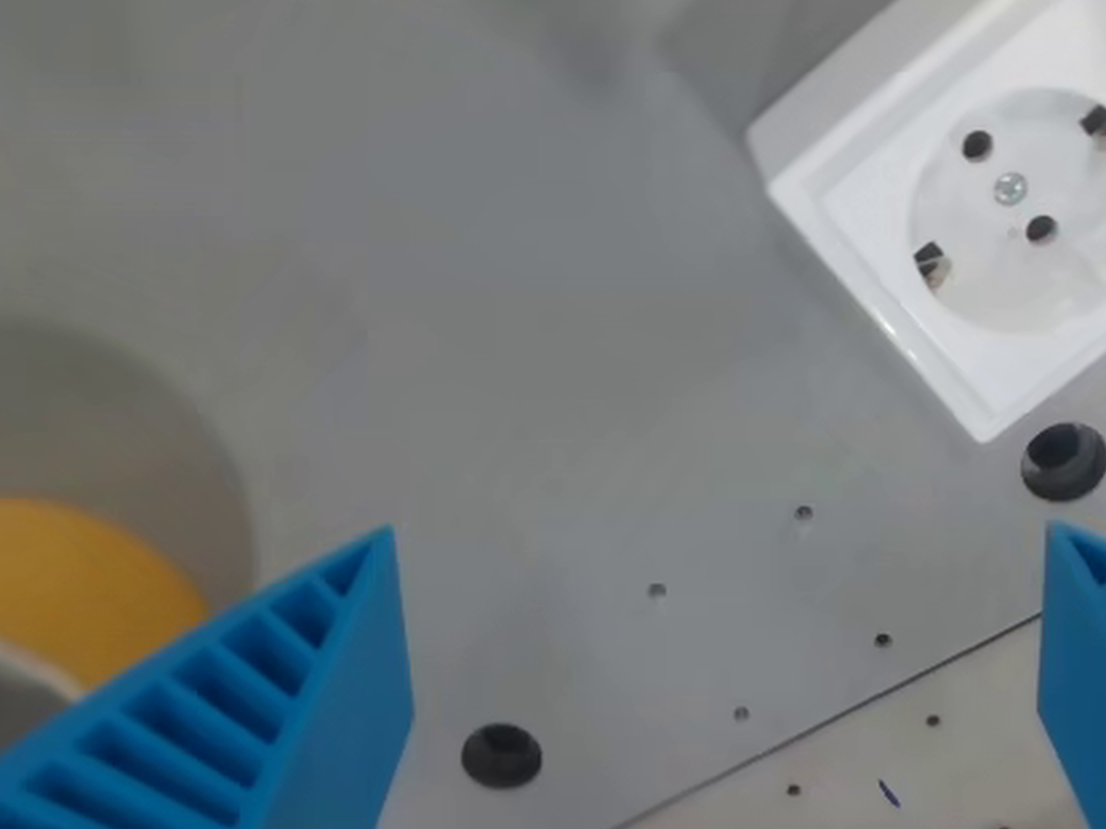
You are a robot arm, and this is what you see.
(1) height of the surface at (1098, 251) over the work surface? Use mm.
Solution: 43 millimeters.
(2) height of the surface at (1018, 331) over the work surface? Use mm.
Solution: 50 millimeters.
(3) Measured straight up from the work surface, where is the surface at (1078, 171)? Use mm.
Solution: 35 millimeters.
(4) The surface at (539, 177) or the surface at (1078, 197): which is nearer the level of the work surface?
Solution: The surface at (539, 177).
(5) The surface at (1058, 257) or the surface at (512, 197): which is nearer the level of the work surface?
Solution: The surface at (512, 197).
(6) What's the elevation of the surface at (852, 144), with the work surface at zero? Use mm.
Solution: 48 millimeters.
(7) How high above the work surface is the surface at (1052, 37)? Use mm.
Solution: 50 millimeters.
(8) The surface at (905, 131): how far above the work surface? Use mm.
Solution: 49 millimeters.
